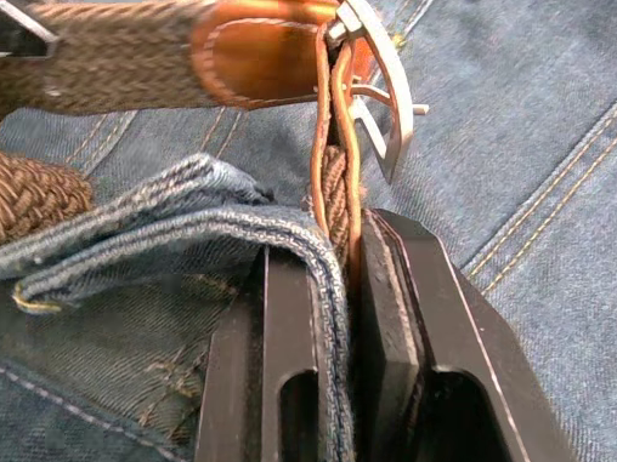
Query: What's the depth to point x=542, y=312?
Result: 11.5 cm
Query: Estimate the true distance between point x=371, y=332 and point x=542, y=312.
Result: 6.9 cm
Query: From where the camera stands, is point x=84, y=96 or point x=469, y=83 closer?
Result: point x=84, y=96
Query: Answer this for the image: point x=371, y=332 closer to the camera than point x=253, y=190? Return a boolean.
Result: true
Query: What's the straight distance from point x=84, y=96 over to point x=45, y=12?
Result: 1.8 cm
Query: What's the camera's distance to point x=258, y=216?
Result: 7.5 cm
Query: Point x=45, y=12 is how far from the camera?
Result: 9.4 cm
